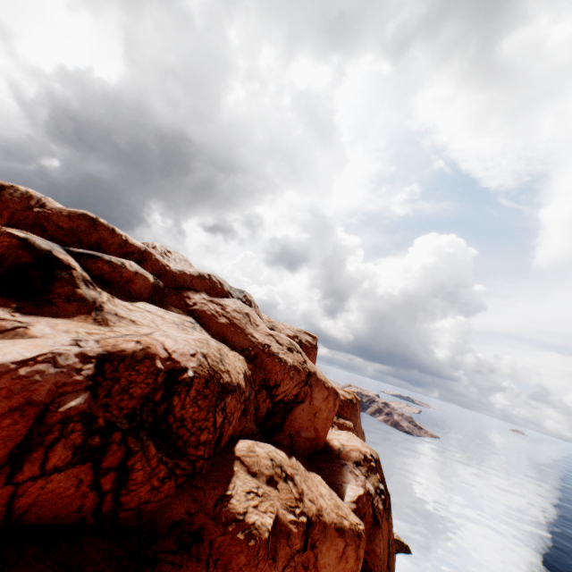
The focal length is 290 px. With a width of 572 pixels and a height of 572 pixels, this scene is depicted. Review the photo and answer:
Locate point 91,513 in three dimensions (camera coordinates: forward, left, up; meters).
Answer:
(13.41, 9.12, -10.67)

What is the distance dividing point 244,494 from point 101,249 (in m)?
23.6

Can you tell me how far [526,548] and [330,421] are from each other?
5907 cm

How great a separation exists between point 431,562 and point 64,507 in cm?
5554

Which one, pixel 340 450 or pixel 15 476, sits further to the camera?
pixel 340 450

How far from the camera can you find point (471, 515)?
65.1 meters

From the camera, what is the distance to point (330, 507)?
2238 cm

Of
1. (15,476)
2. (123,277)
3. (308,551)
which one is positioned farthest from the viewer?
(123,277)

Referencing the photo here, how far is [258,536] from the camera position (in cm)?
1606

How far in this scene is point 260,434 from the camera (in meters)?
26.7

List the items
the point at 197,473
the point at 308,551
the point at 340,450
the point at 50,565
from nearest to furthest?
1. the point at 50,565
2. the point at 197,473
3. the point at 308,551
4. the point at 340,450

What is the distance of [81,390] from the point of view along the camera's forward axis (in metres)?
14.2

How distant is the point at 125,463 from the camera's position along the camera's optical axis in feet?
45.8

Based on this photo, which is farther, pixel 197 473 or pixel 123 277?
pixel 123 277

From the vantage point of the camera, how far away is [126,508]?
1438 centimetres

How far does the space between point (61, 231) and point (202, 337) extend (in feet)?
53.4

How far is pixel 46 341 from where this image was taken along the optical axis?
15219 millimetres

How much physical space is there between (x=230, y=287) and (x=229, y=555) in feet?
87.1

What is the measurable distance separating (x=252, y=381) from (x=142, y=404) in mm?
13804

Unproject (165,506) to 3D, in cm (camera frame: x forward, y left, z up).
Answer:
(1566, 658, -1207)

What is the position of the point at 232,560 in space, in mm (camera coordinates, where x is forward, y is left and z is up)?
(15070, 2802, -14482)

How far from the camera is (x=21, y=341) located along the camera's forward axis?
48.9ft

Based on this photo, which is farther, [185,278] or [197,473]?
[185,278]
